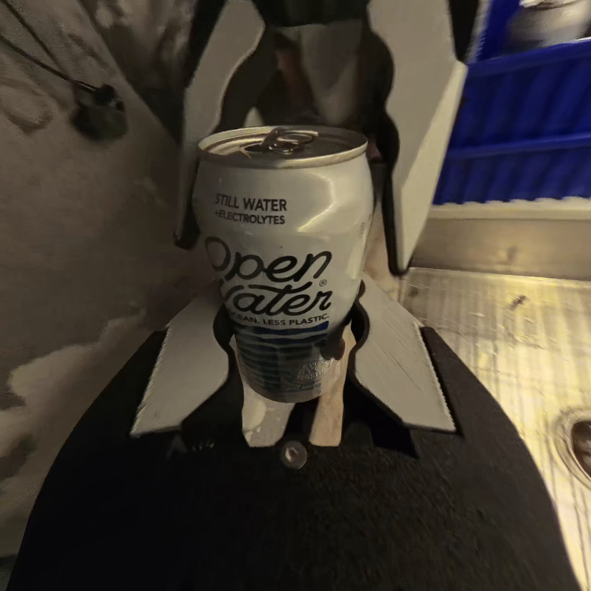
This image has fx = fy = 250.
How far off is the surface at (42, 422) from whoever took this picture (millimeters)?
108 millimeters

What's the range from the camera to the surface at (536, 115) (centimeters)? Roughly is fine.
30 centimeters

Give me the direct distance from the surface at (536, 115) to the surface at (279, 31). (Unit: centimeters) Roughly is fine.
37 centimeters

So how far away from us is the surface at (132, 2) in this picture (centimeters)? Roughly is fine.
15 centimeters

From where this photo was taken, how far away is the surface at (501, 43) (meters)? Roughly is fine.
0.42 meters

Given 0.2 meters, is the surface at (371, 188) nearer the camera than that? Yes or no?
yes

